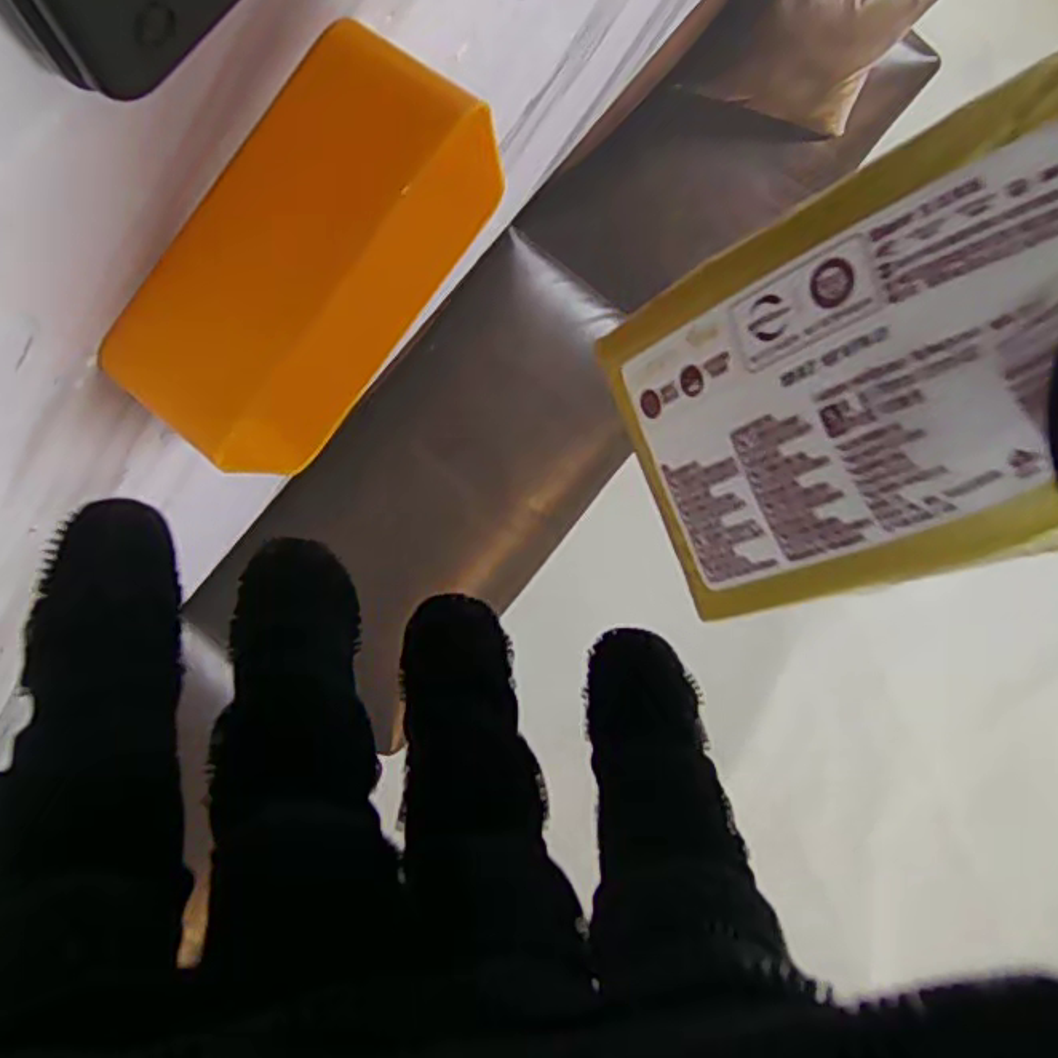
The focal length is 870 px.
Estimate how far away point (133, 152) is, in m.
0.26
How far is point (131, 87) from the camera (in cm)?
21.0
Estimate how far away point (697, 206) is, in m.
0.73
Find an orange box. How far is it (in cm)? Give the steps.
Position in the image: (344, 213)
Edge pixels: (184, 436), (440, 77)
Span in pixels = sqrt((440 - 184)^2 + (436 - 77)^2) = 441 px
Real span: about 15.4 cm
Distance = focal length * real span / span in pixels = 870 * 15.4 / 441 = 30.4 cm
